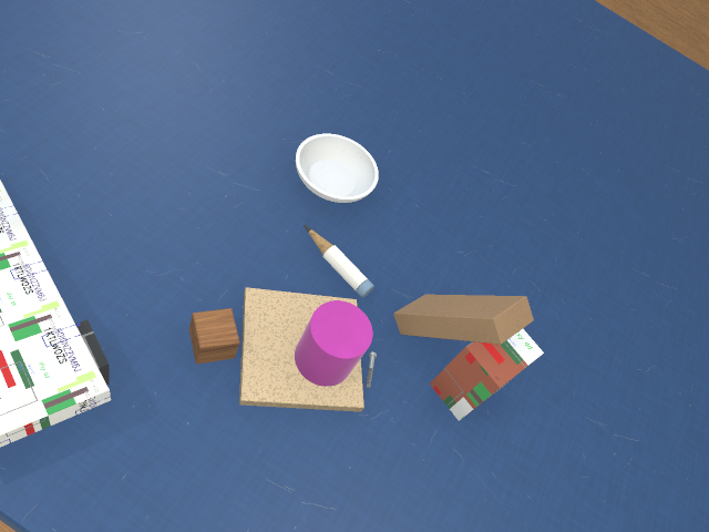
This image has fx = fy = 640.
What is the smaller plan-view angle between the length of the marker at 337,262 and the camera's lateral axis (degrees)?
45
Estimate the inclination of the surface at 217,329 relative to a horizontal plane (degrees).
0
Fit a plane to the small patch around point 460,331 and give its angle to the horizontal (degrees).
90
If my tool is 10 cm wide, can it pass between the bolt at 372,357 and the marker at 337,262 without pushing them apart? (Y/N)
N
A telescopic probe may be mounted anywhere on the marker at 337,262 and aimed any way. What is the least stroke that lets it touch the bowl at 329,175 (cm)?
3
